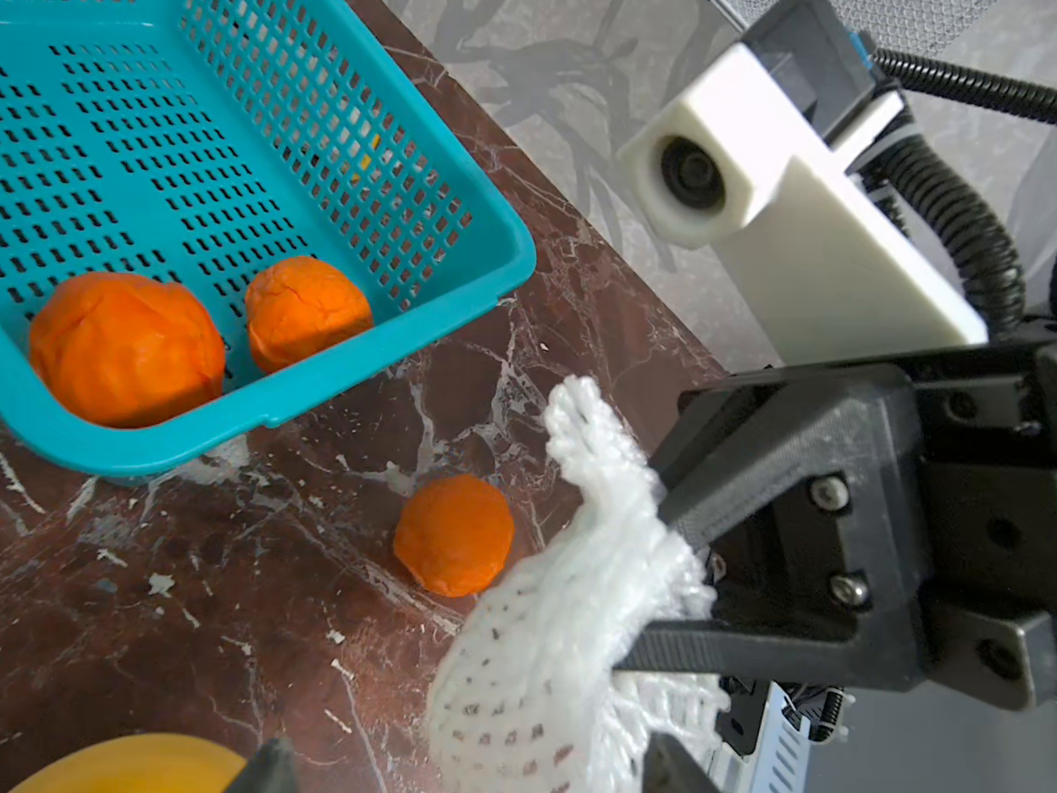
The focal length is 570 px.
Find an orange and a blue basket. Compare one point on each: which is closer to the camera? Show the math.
Orange: at (456, 528), depth ≈ 27.5 cm
Blue basket: at (56, 108), depth ≈ 33.2 cm
Compare the depths: 27.5 < 33.2
Answer: orange
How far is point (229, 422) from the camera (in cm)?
18.7
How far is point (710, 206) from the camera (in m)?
0.13
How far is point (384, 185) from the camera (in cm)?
35.6
